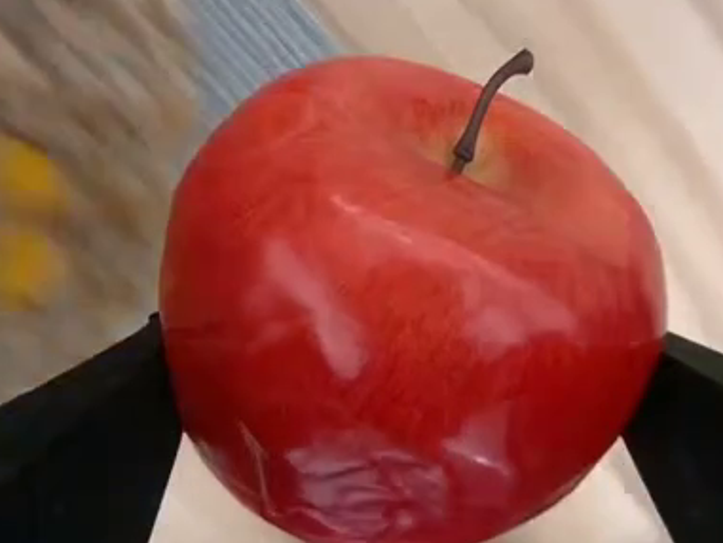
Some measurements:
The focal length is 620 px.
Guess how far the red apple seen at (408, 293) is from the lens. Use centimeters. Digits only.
7.3
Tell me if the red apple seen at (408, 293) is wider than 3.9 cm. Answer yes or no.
Yes.
